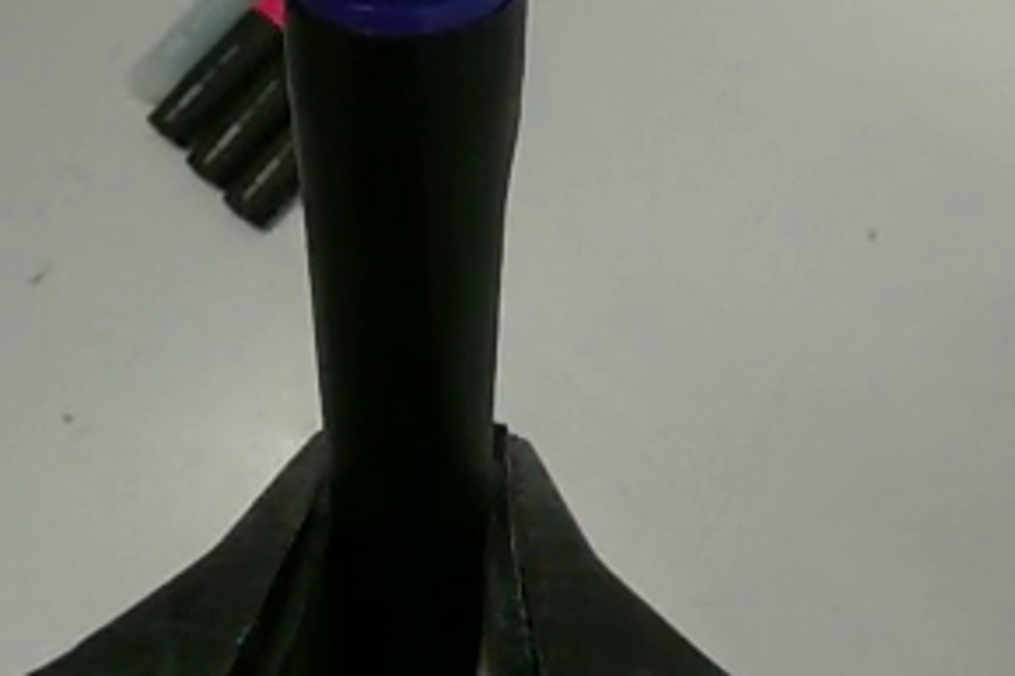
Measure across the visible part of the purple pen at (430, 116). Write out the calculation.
Actual span: about 1.6 cm
Opposite edges: (296, 115), (517, 117)
Span in the image = sqrt((517 - 296)^2 + (117 - 115)^2) = 221 px
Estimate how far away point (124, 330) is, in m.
0.60
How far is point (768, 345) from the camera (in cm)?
56.1
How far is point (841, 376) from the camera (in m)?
0.55
